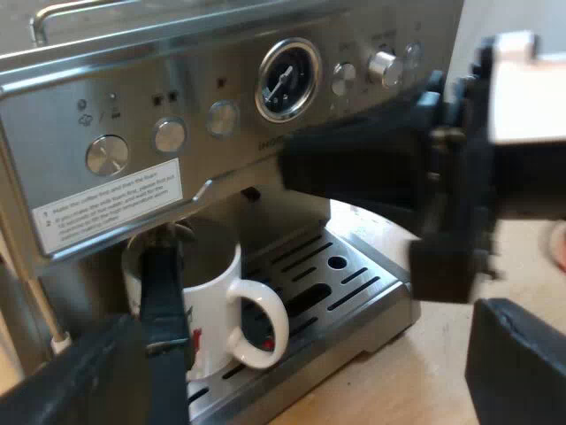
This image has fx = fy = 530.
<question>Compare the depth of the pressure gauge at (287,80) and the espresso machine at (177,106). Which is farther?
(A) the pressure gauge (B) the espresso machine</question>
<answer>A</answer>
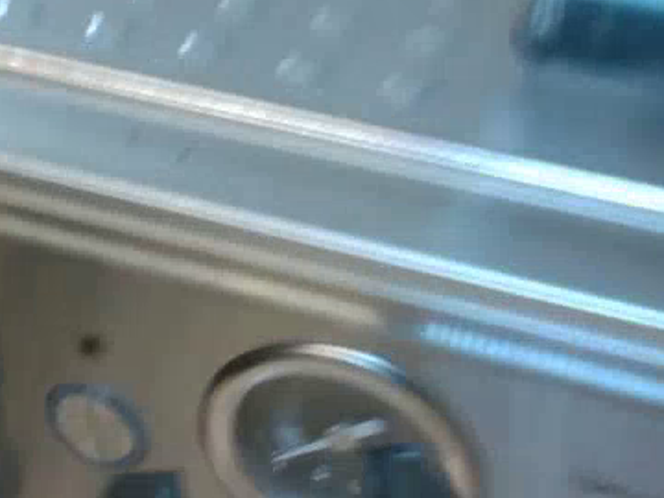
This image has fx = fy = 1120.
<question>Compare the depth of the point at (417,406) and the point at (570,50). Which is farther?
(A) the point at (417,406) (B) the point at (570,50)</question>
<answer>B</answer>
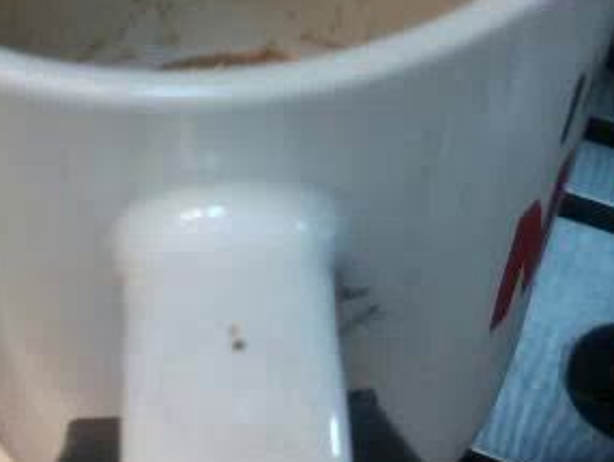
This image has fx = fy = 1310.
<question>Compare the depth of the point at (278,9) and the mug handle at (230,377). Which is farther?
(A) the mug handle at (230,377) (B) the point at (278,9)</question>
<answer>B</answer>
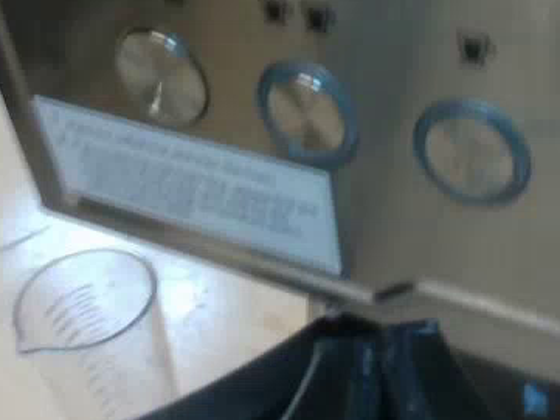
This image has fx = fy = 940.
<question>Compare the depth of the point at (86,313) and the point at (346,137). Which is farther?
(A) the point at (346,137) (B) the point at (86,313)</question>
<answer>B</answer>
